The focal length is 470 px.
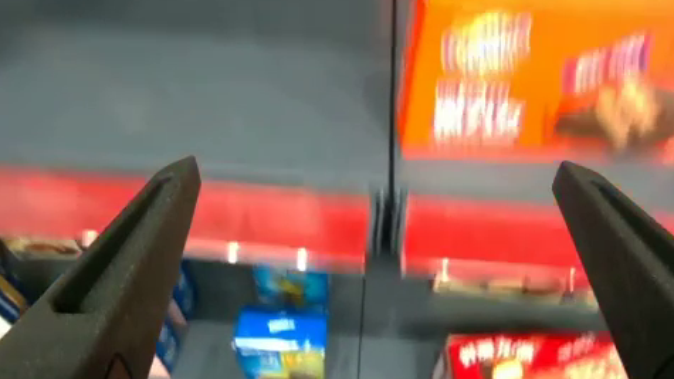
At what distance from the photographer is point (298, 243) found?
268 millimetres

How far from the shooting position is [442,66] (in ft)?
0.75

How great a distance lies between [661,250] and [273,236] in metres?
0.20

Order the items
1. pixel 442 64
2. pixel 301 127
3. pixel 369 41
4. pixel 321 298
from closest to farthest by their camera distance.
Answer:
1. pixel 442 64
2. pixel 301 127
3. pixel 369 41
4. pixel 321 298

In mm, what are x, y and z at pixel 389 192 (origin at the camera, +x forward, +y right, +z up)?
(258, 29, -2)

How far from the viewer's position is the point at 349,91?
312mm

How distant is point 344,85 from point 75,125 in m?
0.17

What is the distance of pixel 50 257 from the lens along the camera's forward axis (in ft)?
2.25

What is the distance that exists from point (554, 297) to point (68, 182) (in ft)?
2.02

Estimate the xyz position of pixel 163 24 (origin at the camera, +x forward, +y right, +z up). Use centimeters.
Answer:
(36.5, -13.6, 12.9)

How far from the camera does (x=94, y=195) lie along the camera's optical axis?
0.26m

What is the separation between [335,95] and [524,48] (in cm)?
12.7

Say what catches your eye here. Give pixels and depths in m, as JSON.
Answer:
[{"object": "orange box", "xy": [576, 54], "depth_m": 0.220}]

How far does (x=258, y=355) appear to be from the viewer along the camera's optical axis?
20.05 inches

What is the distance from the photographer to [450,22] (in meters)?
0.21

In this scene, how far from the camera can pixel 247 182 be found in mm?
262

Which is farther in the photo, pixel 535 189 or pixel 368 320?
pixel 368 320

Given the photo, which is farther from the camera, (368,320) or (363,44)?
(368,320)
